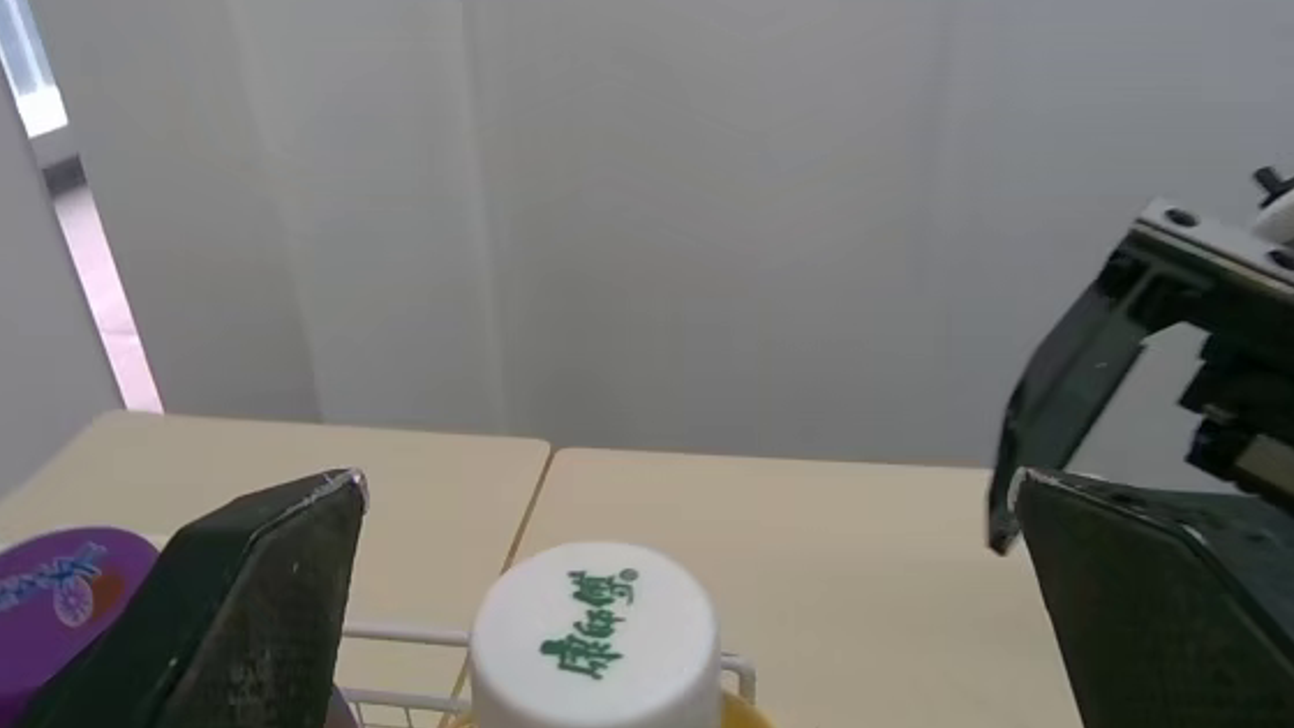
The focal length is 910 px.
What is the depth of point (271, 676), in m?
0.07
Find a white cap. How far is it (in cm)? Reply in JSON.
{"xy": [597, 696], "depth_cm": 9.8}
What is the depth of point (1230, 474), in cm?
17.8
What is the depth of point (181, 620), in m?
0.07
